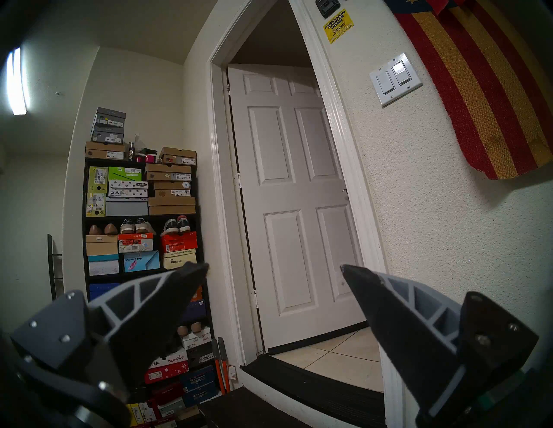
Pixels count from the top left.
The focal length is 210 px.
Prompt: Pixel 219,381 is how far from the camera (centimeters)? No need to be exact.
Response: Pixel 219,381 sits about 121 centimeters away.

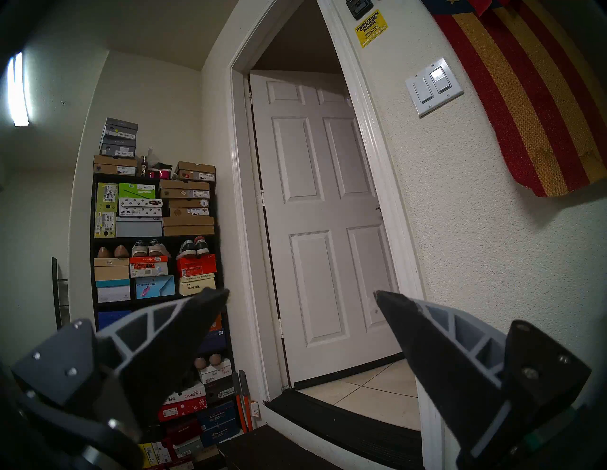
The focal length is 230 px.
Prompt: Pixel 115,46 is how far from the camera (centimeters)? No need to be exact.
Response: Pixel 115,46 sits about 148 centimeters away.

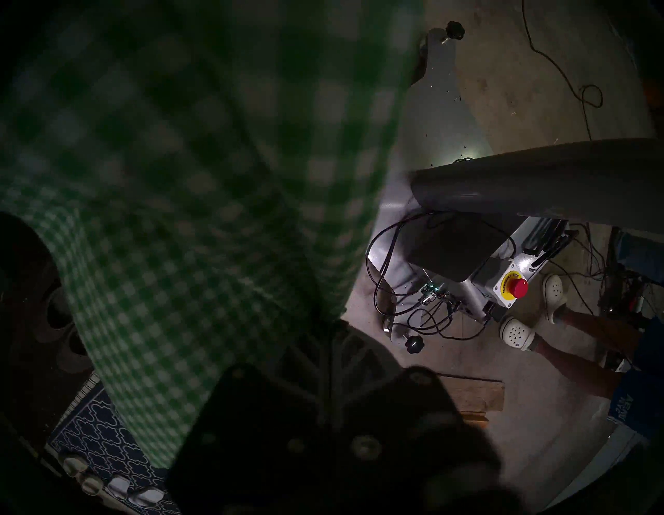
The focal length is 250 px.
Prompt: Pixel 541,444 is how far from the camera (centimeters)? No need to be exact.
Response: Pixel 541,444 sits about 140 centimeters away.

